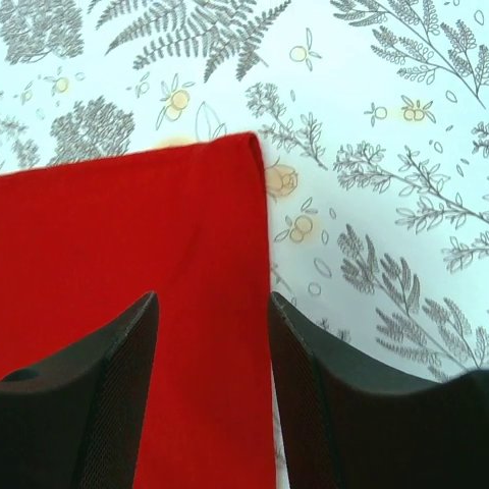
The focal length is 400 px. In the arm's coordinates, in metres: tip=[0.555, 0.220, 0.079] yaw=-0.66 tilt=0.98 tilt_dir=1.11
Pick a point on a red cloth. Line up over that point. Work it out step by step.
Red cloth: pixel (9, 265)
Where the gripper would land: (245, 295)
Error right in the image ≈ -0.150 m
Error up in the image ≈ 0.018 m
Image right, in the arm's axes = (cos(yaw), sin(yaw)) = (cos(-0.66), sin(-0.66)) = (0.790, -0.613)
Image up, in the arm's axes = (-sin(yaw), cos(yaw)) = (0.613, 0.790)
Move = error right × image right + error up × image up = -0.150 × (0.790, -0.613) + 0.018 × (0.613, 0.790) = (-0.107, 0.106) m
Target = tip + move = (0.555, 0.220) + (-0.107, 0.106) = (0.448, 0.326) m
Length of the move = √((-0.107)² + 0.106²) = 0.151 m
Lined up before the move (within 0.02 m)? 0.151 ≥ 0.02, so no
